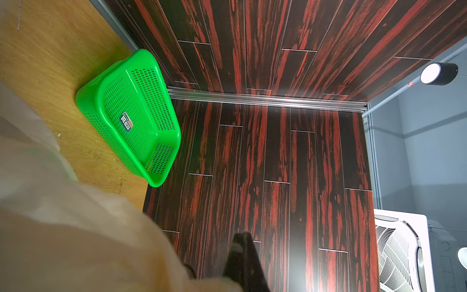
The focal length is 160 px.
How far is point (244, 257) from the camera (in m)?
0.073
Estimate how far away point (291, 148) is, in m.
0.749
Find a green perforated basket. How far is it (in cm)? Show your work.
Location: (131, 118)
Edges: (109, 145), (170, 100)
Apparent size = √((170 - 109)² + (145 - 100)²) = 76 px
Real size ≈ 23.9 cm
Distance from the camera = focal length × real size / apparent size = 160 × 23.9 / 76 = 50.3 cm
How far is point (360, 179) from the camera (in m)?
0.713
